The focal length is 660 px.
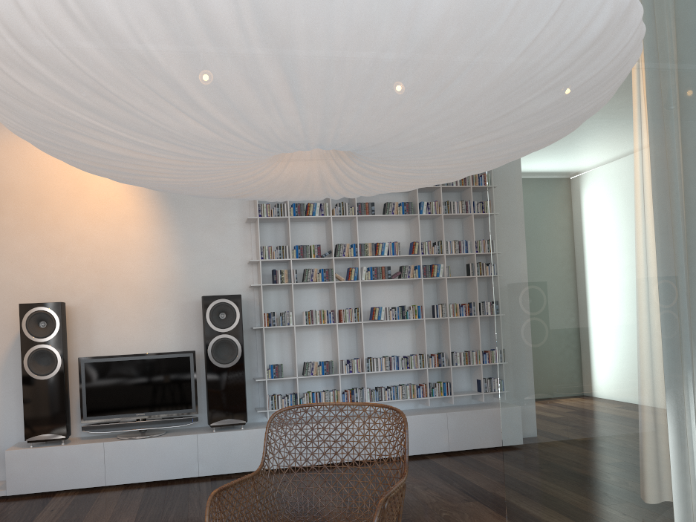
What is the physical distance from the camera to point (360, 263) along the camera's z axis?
17.8 feet

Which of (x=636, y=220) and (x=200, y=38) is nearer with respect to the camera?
(x=200, y=38)

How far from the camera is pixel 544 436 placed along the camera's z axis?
9.23 feet

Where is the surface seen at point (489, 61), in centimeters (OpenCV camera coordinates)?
(24, -33, 112)

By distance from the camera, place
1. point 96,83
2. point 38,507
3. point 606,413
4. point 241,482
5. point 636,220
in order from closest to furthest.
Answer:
point 96,83, point 636,220, point 606,413, point 241,482, point 38,507

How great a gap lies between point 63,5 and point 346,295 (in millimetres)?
4451

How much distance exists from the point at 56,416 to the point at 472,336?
327 centimetres

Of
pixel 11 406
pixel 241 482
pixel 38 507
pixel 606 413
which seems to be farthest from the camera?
pixel 11 406

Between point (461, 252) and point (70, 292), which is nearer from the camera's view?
point (70, 292)

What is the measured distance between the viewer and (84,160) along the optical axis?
1.53 meters

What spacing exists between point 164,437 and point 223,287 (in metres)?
1.23

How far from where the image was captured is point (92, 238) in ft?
16.3

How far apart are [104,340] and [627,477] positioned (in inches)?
152

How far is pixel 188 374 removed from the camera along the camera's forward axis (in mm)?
4845

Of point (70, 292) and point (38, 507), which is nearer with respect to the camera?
point (38, 507)

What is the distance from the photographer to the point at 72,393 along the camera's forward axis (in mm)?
4826

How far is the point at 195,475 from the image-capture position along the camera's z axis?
4626mm

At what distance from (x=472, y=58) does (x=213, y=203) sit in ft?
14.1

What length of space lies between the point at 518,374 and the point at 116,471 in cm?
299

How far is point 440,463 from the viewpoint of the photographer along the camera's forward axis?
4767mm

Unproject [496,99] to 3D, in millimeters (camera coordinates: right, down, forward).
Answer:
(273, -297, 1239)

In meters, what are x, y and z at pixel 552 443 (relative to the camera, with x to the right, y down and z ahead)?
(0.87, 0.78, 2.75)

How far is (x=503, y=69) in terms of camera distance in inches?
45.2
